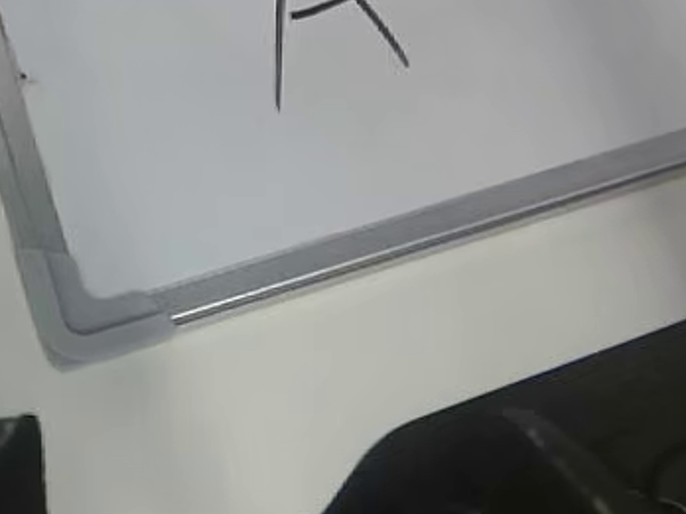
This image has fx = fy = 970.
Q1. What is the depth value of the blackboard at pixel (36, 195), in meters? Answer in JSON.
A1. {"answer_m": 0.344}

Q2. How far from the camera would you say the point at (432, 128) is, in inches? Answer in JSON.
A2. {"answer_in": 15.2}

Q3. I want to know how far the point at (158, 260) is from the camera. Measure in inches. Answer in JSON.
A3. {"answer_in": 13.8}

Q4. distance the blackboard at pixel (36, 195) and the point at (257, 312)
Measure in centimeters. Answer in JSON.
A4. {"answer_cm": 9.2}

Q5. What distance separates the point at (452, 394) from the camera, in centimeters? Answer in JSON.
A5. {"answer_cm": 36.6}

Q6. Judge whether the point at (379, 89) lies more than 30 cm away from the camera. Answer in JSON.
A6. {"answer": true}

